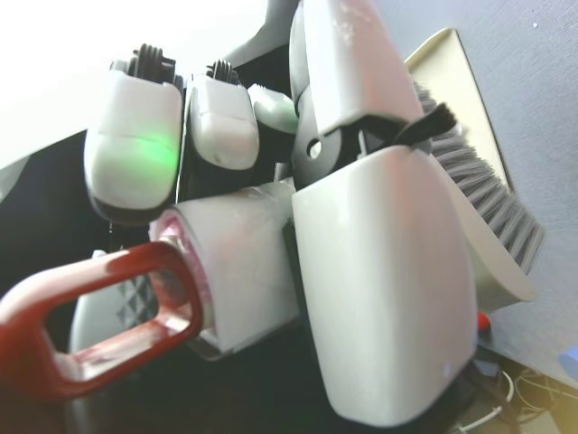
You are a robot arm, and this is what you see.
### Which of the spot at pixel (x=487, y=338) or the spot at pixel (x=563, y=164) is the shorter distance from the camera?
spot at pixel (x=563, y=164)

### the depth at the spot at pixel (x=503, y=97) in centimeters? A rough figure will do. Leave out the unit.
24

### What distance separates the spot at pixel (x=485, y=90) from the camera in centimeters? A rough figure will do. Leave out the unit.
25

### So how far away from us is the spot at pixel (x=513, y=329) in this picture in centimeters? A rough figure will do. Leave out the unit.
36

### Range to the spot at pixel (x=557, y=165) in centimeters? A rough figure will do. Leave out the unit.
22

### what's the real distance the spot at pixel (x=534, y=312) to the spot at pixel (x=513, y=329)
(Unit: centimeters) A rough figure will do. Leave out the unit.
6

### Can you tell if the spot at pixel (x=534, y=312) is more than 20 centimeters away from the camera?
yes

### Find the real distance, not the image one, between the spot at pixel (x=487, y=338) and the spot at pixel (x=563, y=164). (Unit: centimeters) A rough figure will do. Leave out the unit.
33

